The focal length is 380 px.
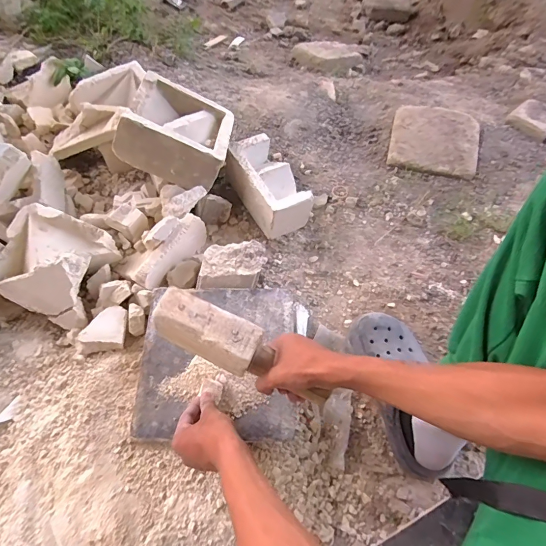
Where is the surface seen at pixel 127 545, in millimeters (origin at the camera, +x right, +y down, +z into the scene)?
(-182, 341, 478)

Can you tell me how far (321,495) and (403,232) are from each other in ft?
1.774

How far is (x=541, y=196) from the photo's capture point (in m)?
0.369

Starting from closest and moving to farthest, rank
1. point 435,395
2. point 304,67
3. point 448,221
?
point 435,395
point 448,221
point 304,67

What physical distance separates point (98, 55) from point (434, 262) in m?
0.991

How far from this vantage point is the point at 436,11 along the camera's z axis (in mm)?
1532

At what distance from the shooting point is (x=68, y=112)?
90.5 centimetres

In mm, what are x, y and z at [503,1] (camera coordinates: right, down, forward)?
(804, -948, 1329)

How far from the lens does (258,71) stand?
1271mm

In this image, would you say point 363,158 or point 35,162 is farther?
point 363,158

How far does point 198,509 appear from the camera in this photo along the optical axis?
0.525 meters

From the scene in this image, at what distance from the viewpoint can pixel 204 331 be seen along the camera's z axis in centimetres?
47.2

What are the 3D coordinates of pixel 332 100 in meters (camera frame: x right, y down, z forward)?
(0.163, -0.476, 1.052)

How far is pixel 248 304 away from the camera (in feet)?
2.152

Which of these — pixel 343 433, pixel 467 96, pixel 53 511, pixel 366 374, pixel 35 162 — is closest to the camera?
pixel 366 374

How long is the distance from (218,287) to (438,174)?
0.582 meters

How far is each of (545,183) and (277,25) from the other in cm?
150.5

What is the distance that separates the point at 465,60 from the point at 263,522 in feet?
5.179

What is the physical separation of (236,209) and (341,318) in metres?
0.333

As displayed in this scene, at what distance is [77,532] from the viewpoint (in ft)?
1.587

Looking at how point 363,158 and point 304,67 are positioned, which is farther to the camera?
point 304,67

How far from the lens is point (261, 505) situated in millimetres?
358

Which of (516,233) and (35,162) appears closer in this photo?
(516,233)
